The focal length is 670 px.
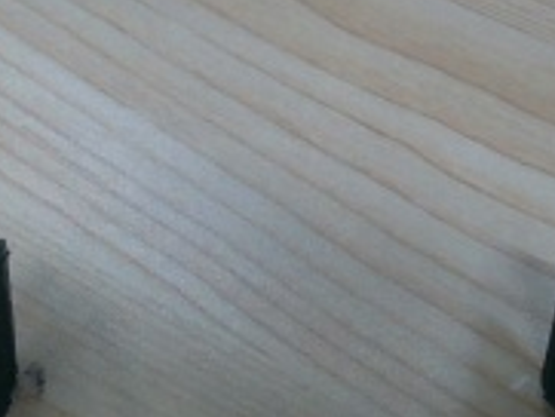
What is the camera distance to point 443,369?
0.103 meters

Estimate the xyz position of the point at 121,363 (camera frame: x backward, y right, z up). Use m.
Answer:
(-0.099, -0.024, -0.024)

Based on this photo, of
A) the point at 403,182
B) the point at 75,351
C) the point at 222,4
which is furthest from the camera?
the point at 222,4

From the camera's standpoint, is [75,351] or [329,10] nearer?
[75,351]

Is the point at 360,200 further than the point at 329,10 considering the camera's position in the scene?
No

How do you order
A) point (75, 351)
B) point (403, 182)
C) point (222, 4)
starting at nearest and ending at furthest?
point (75, 351), point (403, 182), point (222, 4)

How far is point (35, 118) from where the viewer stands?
0.402 feet

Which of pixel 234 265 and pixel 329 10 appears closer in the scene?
pixel 234 265

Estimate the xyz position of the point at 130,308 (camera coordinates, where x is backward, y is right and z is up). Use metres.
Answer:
(-0.104, -0.024, -0.016)

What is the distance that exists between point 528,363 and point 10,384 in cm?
7.9

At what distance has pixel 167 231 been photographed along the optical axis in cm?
11.2

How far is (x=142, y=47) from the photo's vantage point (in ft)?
0.438

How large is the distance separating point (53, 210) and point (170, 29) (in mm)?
47

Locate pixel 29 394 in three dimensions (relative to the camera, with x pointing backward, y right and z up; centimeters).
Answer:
(-9.6, -3.7, -2.8)

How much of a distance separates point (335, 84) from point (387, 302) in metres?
0.046

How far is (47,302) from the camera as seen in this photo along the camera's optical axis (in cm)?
10.4

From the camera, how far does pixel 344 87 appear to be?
132 mm

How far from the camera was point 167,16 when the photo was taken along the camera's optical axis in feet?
0.454

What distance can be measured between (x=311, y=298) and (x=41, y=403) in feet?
0.147

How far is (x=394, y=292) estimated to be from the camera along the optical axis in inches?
4.30

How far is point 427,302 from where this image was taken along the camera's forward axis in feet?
0.358

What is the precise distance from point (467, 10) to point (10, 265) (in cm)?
10.4

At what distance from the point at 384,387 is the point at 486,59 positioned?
7.2 cm
